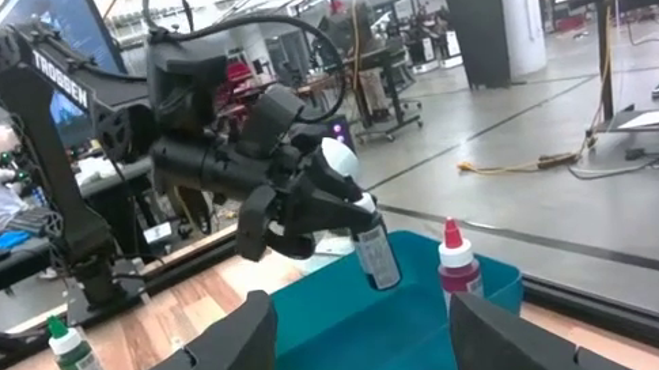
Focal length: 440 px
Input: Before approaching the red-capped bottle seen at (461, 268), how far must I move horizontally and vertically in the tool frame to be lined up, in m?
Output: right 0.107 / down 0.105
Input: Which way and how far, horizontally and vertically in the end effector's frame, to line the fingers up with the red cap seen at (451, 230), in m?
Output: right 0.099 / down 0.074
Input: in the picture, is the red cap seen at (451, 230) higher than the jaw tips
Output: yes
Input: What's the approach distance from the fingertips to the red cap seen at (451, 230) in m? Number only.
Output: 0.256
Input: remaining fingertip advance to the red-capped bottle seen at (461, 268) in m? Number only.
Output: 0.244
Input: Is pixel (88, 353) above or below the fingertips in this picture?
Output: below
